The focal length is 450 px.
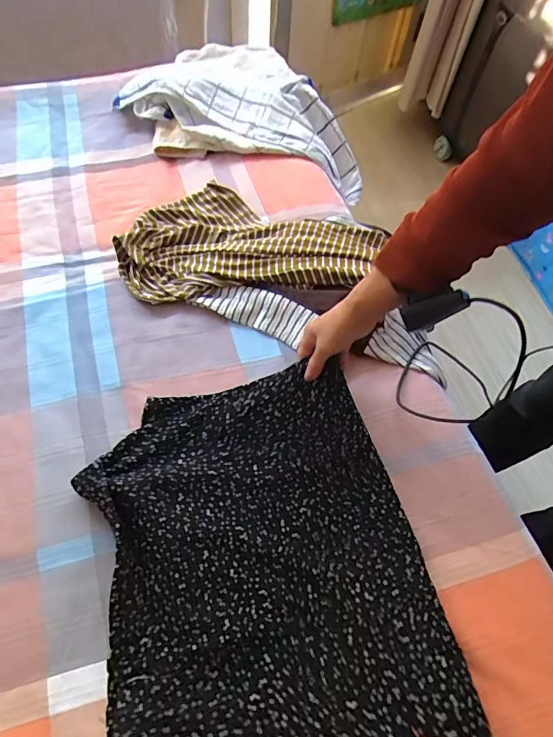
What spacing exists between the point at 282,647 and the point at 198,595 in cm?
10.6

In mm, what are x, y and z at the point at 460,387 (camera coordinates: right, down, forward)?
(474, 49, 1148)

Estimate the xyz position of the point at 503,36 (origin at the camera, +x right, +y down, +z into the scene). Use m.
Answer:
(0.644, -0.940, 1.264)

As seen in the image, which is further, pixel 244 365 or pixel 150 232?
pixel 150 232

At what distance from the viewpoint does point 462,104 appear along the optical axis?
1483 millimetres

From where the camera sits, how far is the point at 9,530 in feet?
1.771

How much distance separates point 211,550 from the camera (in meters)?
0.523

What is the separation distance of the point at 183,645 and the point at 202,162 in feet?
2.665

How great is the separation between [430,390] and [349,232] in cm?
29.9

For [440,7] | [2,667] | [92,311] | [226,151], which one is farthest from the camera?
[440,7]

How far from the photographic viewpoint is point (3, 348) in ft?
2.195

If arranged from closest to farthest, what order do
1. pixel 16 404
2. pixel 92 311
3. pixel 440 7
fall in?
pixel 16 404 < pixel 92 311 < pixel 440 7

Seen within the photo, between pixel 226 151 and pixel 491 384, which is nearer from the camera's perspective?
pixel 226 151

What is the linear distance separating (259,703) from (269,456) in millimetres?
263

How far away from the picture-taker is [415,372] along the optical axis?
676 mm

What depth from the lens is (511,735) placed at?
1.511 ft

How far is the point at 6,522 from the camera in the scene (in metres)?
0.544

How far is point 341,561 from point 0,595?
393mm

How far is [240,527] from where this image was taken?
54.4cm

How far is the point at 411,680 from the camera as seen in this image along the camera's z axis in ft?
1.472

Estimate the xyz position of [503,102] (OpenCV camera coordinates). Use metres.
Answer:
(0.698, -0.815, 1.369)

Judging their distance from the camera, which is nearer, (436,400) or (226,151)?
(436,400)

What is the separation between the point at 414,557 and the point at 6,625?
0.466 metres
